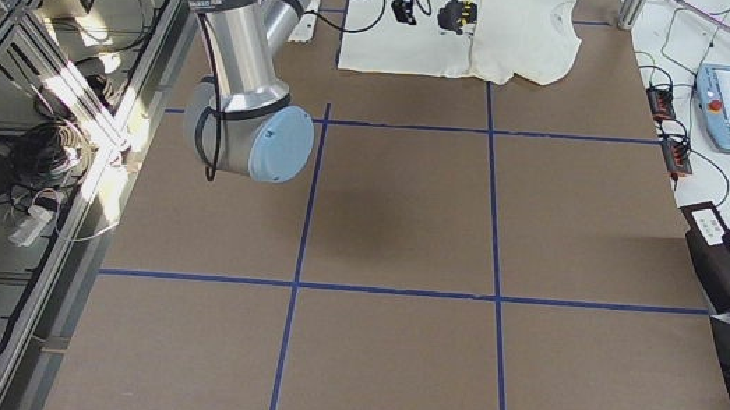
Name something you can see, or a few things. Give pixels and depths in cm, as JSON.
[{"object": "small black electronics board", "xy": [660, 99], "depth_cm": 137.3}, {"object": "white power strip", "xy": [36, 218], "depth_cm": 184.4}]
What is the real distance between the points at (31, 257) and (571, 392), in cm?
181.7
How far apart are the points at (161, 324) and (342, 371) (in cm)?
35.8
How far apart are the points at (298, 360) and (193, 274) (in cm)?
27.8
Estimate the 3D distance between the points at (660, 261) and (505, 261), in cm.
31.6
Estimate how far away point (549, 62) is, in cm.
136.6
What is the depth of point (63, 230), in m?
1.856
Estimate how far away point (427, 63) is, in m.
1.361
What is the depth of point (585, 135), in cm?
123.0
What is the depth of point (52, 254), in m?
1.801
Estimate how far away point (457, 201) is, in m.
1.127
